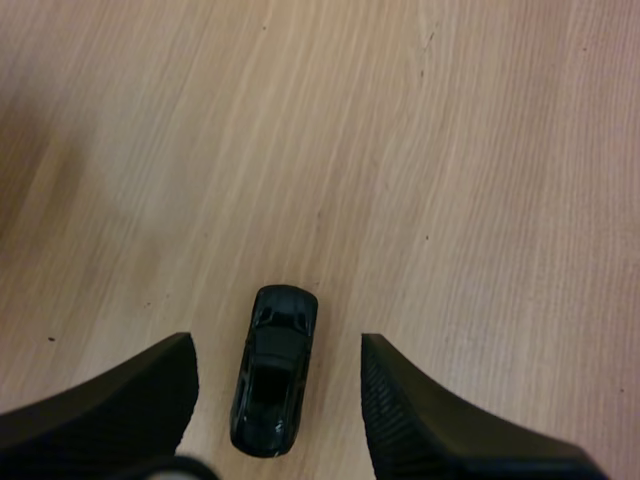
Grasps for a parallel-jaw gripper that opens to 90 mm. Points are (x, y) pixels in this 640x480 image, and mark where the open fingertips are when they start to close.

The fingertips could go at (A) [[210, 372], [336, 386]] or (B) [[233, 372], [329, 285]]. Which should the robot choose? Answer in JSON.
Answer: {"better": "A", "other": "finger_hits_object"}

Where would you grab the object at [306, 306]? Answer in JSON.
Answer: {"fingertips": [[219, 352], [334, 373]]}

